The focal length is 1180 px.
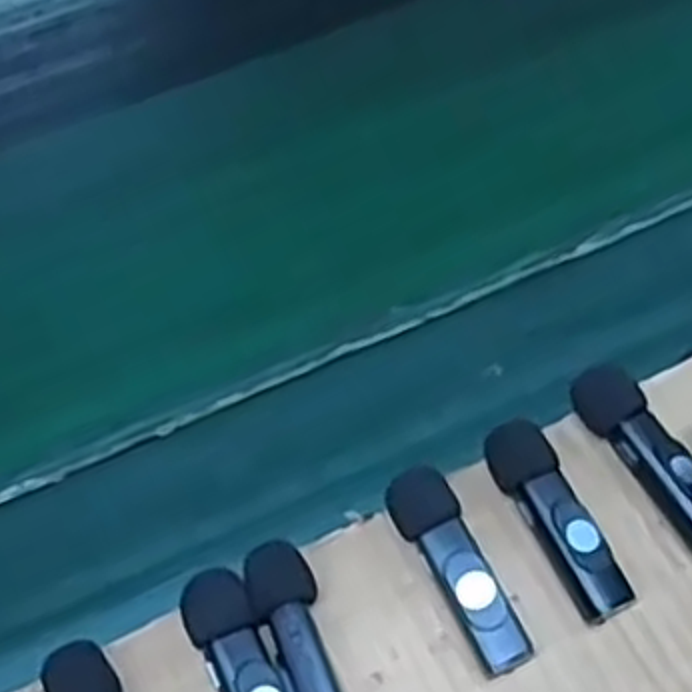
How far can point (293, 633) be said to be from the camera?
330mm

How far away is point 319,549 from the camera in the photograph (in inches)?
14.17

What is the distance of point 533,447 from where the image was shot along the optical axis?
1.186ft

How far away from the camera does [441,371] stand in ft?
1.383

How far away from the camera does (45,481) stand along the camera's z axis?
41.0 cm

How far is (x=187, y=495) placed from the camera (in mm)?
402

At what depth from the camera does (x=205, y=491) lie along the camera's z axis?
0.403 m

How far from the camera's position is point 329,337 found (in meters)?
0.444

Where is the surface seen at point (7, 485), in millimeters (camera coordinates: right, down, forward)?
(-118, 48, 412)

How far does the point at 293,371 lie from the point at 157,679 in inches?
5.21

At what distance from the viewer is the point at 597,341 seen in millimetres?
415

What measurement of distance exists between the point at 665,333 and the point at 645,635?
116 mm

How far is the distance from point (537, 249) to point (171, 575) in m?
0.187

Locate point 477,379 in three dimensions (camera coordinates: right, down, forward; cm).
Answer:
(4.6, 1.2, 41.5)

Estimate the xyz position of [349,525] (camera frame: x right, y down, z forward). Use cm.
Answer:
(0.1, 5.5, 36.5)

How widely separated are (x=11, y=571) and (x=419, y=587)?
135 mm
